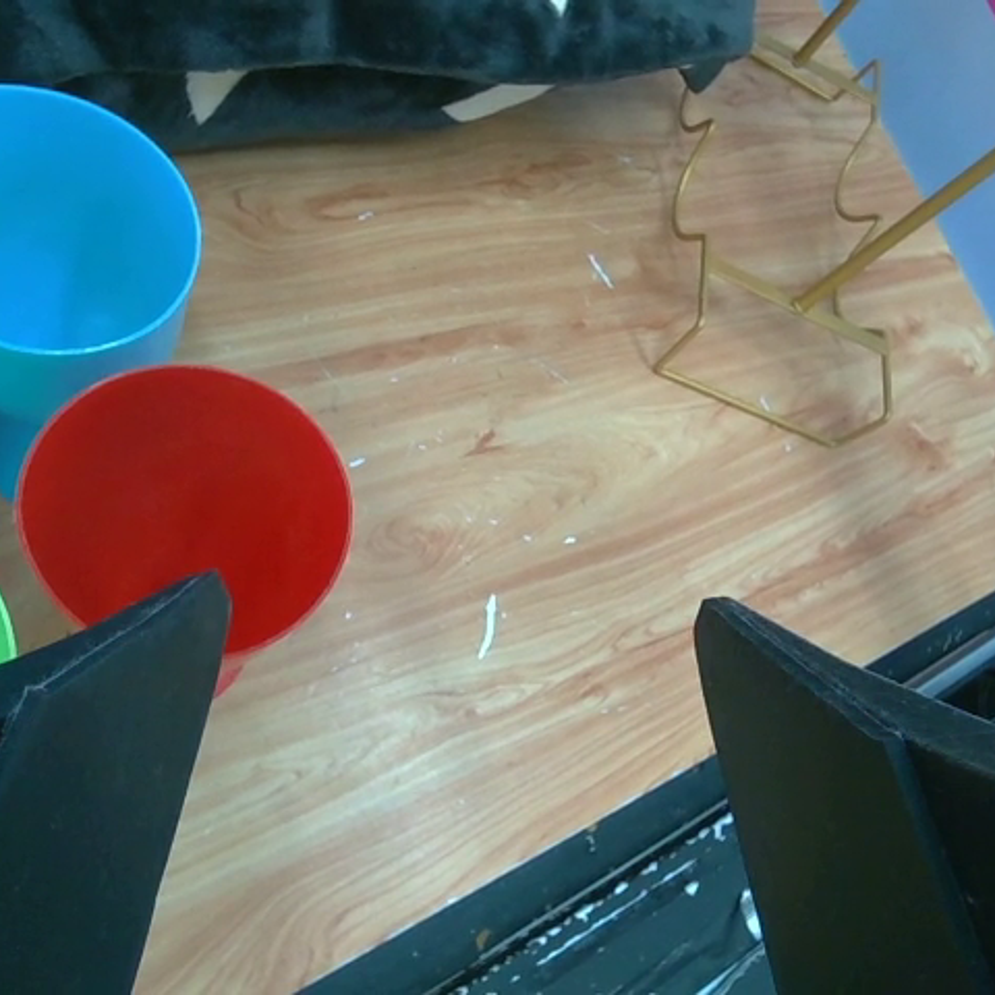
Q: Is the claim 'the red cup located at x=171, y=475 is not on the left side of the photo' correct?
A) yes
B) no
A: B
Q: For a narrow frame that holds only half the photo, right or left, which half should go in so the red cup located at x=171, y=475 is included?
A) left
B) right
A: A
